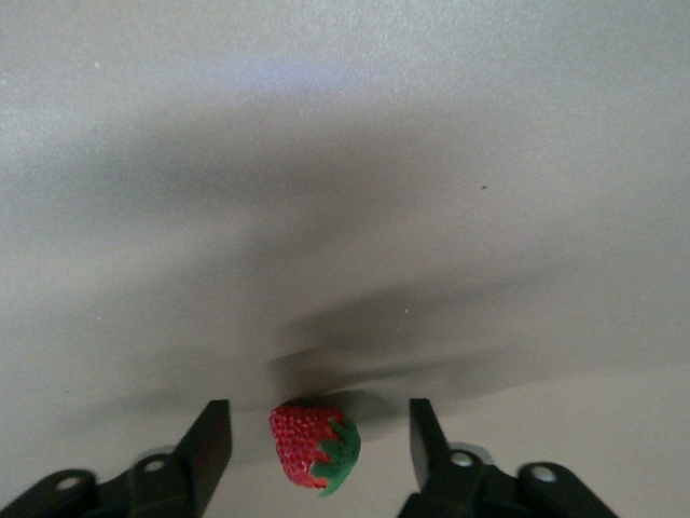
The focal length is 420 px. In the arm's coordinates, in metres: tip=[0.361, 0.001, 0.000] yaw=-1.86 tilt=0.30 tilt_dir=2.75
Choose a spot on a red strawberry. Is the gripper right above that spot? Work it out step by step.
Red strawberry: pixel (317, 439)
Spot straight below the gripper: (320, 412)
Offset right in the image ≈ 0.000 m
Offset up in the image ≈ -0.005 m
Image right, in the arm's axes = (cos(yaw), sin(yaw)) = (cos(-1.86), sin(-1.86)) = (-0.285, -0.958)
Image up, in the arm's axes = (-sin(yaw), cos(yaw)) = (0.958, -0.285)
Move = offset right × image right + offset up × image up = 0.000 × (-0.285, -0.958) + (-0.005) × (0.958, -0.285) = (-0.005, 0.001) m
Goal = tip + move = (0.361, 0.001) + (-0.005, 0.001) = (0.356, 0.002) m
Distance to move = √((-0.005)² + 0.001²) = 0.005 m
Lined up (within 0.02 m)? 0.005 < 0.02, so yes
